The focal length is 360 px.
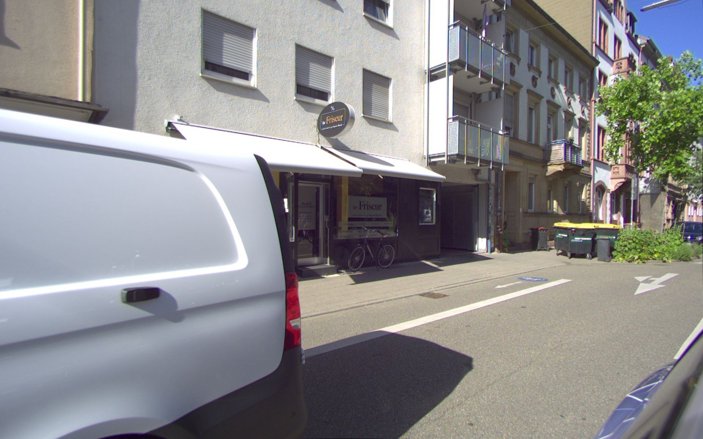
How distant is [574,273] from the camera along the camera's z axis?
406 inches

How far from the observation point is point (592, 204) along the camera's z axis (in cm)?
2281

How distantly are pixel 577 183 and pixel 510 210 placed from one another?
7.39 m

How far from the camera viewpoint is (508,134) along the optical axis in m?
15.7

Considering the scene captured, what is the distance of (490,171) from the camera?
14857 mm

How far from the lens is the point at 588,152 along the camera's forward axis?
22359mm

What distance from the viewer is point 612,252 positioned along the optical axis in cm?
1373

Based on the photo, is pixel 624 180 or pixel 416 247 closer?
pixel 416 247

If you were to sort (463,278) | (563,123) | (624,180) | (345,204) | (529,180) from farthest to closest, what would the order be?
(624,180)
(563,123)
(529,180)
(345,204)
(463,278)

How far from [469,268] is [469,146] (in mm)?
3662

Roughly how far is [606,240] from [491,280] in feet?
24.8

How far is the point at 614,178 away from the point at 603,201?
6.28 feet

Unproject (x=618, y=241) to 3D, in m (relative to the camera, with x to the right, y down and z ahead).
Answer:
(10.61, 1.00, 14.17)

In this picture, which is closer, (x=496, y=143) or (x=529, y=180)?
(x=496, y=143)

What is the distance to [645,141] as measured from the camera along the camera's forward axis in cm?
1443

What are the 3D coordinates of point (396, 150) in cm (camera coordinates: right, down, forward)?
(154, -194, 1121)

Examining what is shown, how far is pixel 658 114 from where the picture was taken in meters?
15.2

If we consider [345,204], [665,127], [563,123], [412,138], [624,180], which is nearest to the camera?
[345,204]

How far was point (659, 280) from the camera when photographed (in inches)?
355

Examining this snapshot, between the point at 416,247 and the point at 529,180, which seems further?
the point at 529,180

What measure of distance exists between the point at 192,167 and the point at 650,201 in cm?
4176

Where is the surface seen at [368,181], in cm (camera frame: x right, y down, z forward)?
(73, -109, 1222)

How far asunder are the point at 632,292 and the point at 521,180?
32.2 feet
